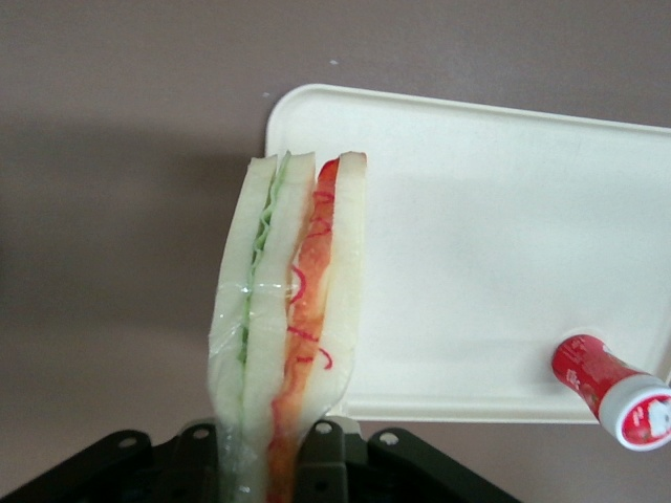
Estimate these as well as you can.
the spot at pixel (451, 198) depth estimate - 31 cm.
which farther the spot at pixel (168, 460) vs the spot at pixel (426, 345) - The spot at pixel (426, 345).
range the spot at pixel (451, 198) to the spot at pixel (168, 460) - 26 cm.
